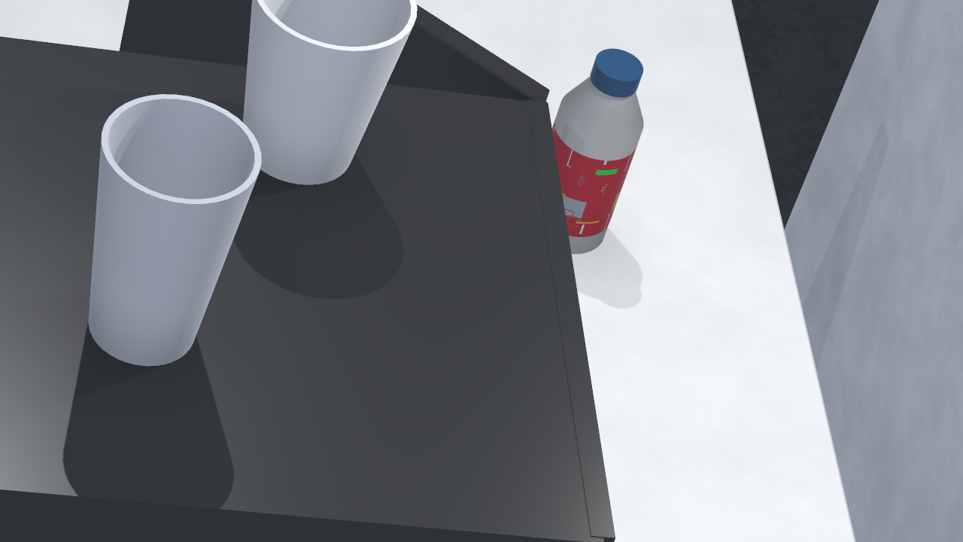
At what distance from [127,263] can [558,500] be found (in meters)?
0.22

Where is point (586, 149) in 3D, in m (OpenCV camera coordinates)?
(0.064, -0.074, 1.847)

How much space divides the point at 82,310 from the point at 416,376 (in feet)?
0.51

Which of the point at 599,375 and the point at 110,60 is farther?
the point at 599,375

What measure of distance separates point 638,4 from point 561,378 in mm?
726

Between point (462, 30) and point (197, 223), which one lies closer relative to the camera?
point (197, 223)

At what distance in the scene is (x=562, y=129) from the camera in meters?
1.85

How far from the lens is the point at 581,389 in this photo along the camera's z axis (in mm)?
1423

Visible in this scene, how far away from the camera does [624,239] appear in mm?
1927

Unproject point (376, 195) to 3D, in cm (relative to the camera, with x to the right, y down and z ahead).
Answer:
(-5.2, -3.7, 148.9)

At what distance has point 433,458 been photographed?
1370 millimetres

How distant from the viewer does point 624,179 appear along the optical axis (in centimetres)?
188.1

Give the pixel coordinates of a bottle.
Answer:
[597, 144]

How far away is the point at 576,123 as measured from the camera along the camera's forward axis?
184.3 centimetres

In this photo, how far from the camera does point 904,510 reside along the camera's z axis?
2.14 meters

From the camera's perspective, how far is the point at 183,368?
1373 millimetres

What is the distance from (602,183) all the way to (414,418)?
1.662ft

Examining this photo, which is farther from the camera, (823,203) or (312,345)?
(823,203)
